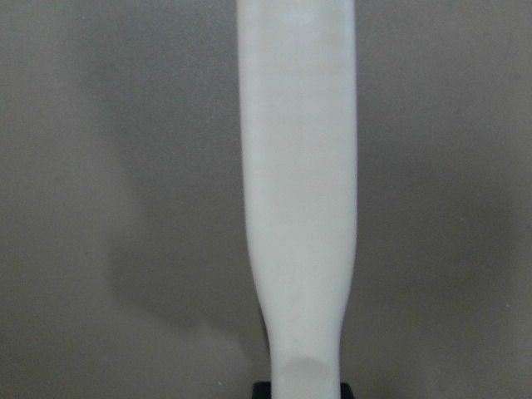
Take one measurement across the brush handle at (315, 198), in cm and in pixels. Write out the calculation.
Physical span ≈ 3.4 cm
Edge pixels: (245, 200), (355, 198)
Apparent span = √((355 − 245)² + (200 − 198)²) = 110 px
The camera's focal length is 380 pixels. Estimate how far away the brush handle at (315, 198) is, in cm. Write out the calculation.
Distance = focal length × physical span / apparent span = 380 × 3.4 / 110 = 11.7 cm
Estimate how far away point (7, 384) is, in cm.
19.5
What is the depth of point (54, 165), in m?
0.19
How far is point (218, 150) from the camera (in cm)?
19.0
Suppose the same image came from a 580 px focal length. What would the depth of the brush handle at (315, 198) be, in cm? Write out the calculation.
Distance = focal length × physical span / apparent span = 580 × 3.4 / 110 = 17.9 cm
